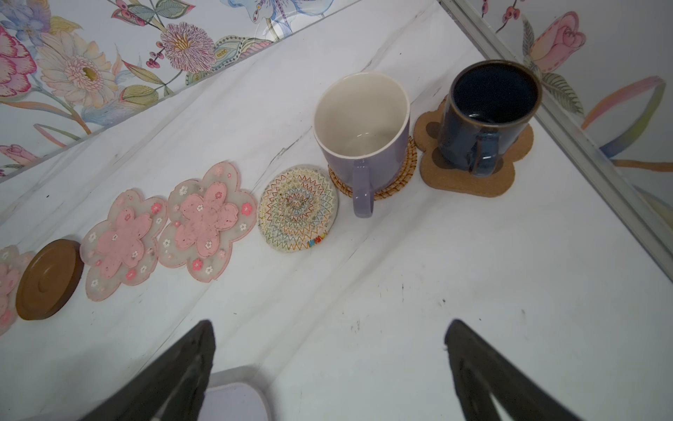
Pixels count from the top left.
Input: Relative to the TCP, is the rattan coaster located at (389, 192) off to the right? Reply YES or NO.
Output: YES
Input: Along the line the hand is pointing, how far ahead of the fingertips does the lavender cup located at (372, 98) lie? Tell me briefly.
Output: Estimated 194 millimetres.
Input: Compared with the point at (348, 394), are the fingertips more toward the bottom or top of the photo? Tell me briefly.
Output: The fingertips are closer to the top edge than the point at (348, 394).
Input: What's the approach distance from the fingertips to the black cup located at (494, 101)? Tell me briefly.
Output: 169 millimetres forward.
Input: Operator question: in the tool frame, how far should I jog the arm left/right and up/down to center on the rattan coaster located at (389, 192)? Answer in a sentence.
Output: It's 73 millimetres right and 27 millimetres down in the gripper's frame.
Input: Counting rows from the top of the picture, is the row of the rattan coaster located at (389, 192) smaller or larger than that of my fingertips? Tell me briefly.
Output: The row number is smaller for the rattan coaster located at (389, 192).
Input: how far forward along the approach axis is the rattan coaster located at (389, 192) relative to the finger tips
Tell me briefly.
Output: 181 millimetres more.
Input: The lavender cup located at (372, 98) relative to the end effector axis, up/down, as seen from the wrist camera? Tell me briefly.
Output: Estimate: 65 millimetres up.
